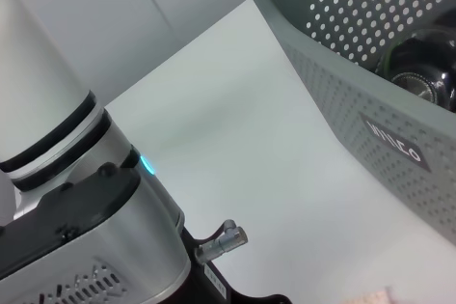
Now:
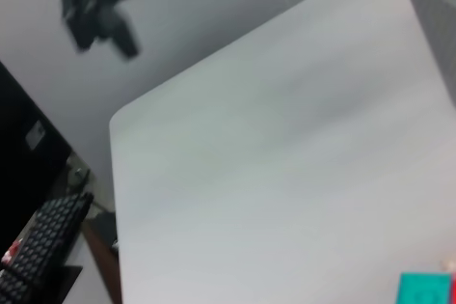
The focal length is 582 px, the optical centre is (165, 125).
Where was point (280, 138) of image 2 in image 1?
[183, 186]
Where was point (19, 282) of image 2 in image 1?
out of view
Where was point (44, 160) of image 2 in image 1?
out of view
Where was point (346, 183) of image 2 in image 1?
[248, 229]
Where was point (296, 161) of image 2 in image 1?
[200, 209]
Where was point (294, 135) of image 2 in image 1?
[196, 181]
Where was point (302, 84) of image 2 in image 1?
[199, 126]
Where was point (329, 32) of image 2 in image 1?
[220, 70]
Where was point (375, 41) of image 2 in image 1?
[263, 78]
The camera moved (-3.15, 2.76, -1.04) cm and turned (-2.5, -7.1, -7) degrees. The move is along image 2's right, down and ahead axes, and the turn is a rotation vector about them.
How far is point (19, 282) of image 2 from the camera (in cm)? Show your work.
In image 1: out of view, so can't triangulate
Depth ≈ 94.2 cm
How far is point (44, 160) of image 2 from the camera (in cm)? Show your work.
In image 1: out of view, so can't triangulate
Depth ≈ 100.3 cm
